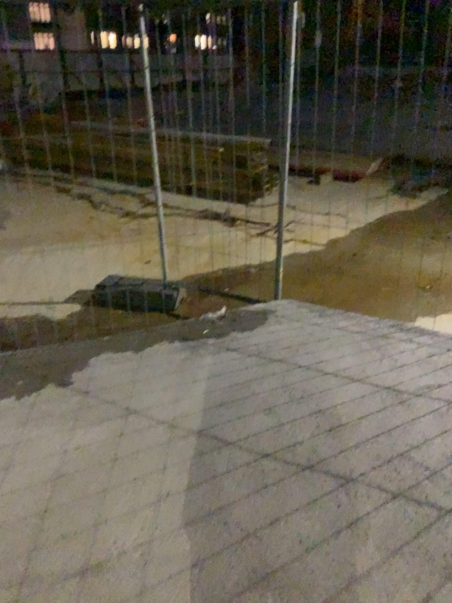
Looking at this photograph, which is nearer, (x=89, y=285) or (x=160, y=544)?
(x=160, y=544)

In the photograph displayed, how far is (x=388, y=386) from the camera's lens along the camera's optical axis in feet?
7.51

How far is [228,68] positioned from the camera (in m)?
2.89

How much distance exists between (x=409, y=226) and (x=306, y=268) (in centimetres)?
159

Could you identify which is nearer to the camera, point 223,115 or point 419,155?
point 419,155

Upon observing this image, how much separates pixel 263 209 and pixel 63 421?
1.70 meters

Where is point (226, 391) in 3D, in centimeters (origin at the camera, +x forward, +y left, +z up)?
(236, 0, -45)

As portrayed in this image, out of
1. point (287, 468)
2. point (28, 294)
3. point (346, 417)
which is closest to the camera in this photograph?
point (287, 468)

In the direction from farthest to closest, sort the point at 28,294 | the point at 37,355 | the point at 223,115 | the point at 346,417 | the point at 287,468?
the point at 28,294 → the point at 223,115 → the point at 37,355 → the point at 346,417 → the point at 287,468

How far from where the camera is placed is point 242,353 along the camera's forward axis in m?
2.66

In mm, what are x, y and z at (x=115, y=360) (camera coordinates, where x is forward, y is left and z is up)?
(2682, 588, -351)

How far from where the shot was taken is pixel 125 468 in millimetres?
1941

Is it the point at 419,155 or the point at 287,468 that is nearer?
the point at 287,468

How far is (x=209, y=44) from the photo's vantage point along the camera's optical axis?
2.91m

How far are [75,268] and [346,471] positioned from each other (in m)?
3.12

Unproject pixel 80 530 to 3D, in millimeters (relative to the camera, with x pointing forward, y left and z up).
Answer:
(1687, 489, -792)

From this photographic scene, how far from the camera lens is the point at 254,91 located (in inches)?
109

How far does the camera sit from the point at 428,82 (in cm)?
239

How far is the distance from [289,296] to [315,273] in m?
0.42

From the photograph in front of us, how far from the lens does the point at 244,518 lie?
1.67 metres

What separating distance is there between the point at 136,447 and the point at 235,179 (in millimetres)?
1728

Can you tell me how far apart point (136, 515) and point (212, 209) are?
6.47 ft

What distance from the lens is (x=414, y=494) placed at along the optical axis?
5.61 ft
